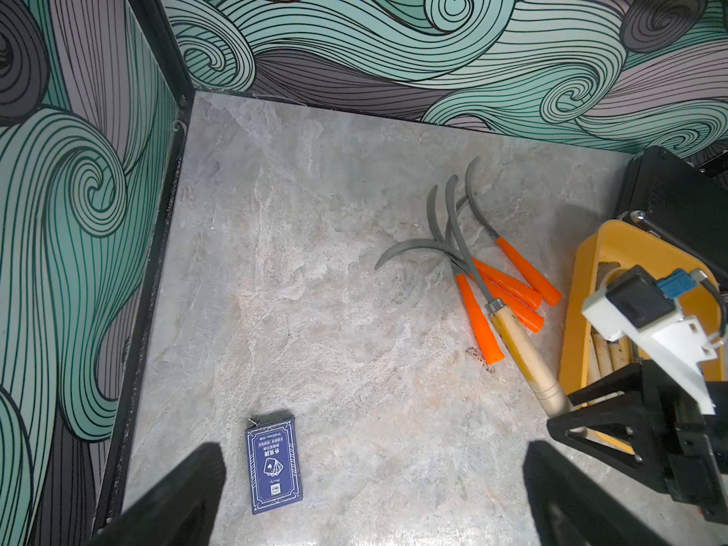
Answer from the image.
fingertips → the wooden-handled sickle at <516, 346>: 22.4 cm.
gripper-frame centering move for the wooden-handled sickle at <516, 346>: 13.0 cm right, then 8.9 cm down.
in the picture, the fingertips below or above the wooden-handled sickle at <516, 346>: Below.
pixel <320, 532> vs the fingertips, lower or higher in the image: Lower.
